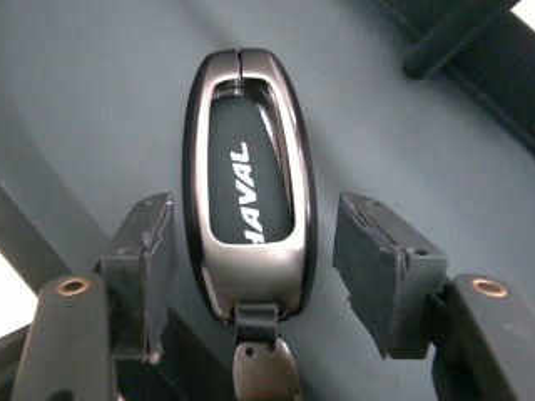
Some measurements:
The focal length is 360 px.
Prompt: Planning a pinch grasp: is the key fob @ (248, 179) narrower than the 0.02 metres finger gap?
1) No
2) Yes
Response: 1

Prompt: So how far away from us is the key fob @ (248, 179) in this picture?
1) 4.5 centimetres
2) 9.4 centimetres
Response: 2

